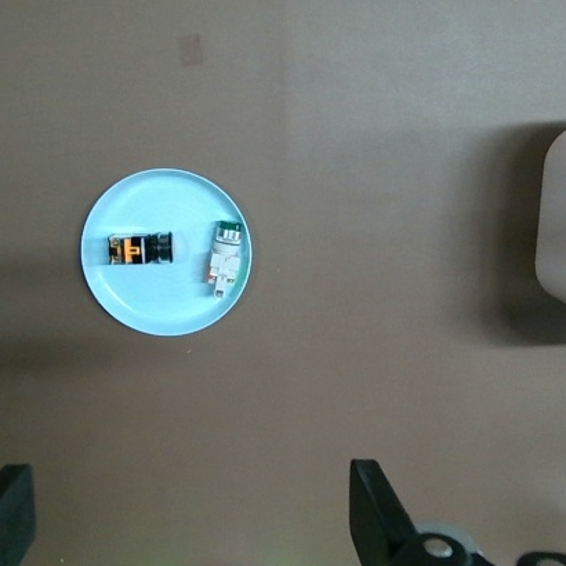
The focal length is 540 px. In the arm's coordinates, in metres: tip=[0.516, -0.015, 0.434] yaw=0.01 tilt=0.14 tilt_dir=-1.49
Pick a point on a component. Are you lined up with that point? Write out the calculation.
Component: pixel (129, 250)
Where the gripper would land: (215, 239)
Offset right in the image ~ -0.091 m
Offset up in the image ~ -0.007 m
Image right, in the arm's axes = (cos(yaw), sin(yaw)) = (cos(0.01), sin(0.01)) = (1.000, 0.010)
Image up, in the arm's axes = (-sin(yaw), cos(yaw)) = (-0.010, 1.000)
Move = offset right * image right + offset up * image up = -0.091 * (1.000, 0.010) + (-0.007) * (-0.010, 1.000) = (-0.091, -0.008) m
Goal = tip + move = (0.516, -0.015) + (-0.091, -0.008) = (0.425, -0.023) m
Length of the move = sqrt((-0.091)**2 + (-0.008)**2) = 0.091 m
Lined up (within 0.02 m)? 0.091 >= 0.02, so no
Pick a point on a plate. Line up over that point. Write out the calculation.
Plate: pixel (159, 298)
Where the gripper would land: (215, 239)
Offset right in the image ~ -0.066 m
Offset up in the image ~ -0.069 m
Image right, in the arm's axes = (cos(yaw), sin(yaw)) = (cos(0.01), sin(0.01)) = (1.000, 0.010)
Image up, in the arm's axes = (-sin(yaw), cos(yaw)) = (-0.010, 1.000)
Move = offset right * image right + offset up * image up = -0.066 * (1.000, 0.010) + (-0.069) * (-0.010, 1.000) = (-0.065, -0.070) m
Goal = tip + move = (0.516, -0.015) + (-0.065, -0.070) = (0.451, -0.085) m
Length of the move = sqrt((-0.065)**2 + (-0.070)**2) = 0.096 m
Already lined up (within 0.02 m)? 0.096 >= 0.02, so no
